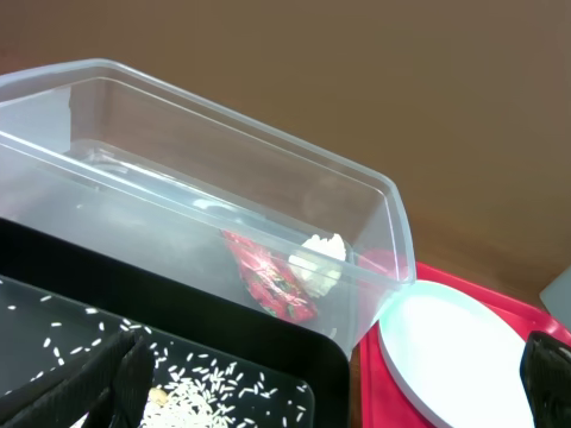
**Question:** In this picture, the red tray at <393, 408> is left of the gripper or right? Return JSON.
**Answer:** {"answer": "right"}

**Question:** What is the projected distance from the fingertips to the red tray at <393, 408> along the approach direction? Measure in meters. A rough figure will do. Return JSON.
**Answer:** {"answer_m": 0.13}

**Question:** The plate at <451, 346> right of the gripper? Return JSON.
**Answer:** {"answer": true}

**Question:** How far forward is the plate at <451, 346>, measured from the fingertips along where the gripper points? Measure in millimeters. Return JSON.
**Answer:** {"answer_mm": 215}

